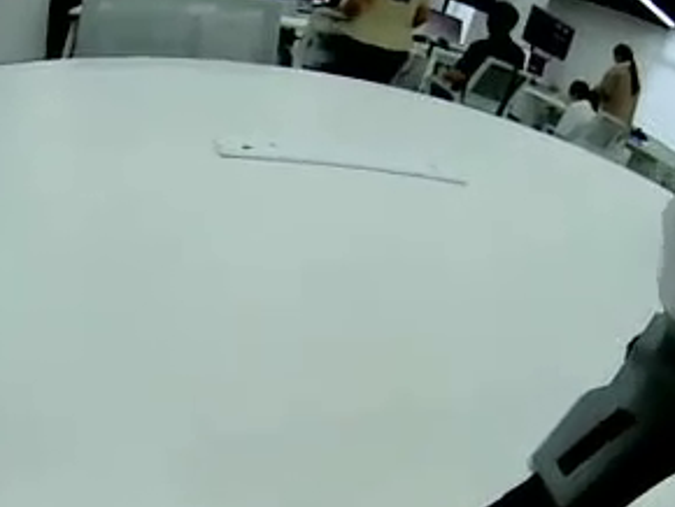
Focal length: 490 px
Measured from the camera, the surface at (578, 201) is 75.2 centimeters away.
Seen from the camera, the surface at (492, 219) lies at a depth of 51.3 centimeters.
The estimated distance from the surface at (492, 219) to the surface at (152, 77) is 57.0 centimeters.
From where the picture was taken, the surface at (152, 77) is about 73.7 centimeters away.
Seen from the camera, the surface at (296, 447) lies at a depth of 19.7 centimeters.
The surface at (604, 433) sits 13.3 centimeters from the camera.
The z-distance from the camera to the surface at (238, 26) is 107.4 centimeters.
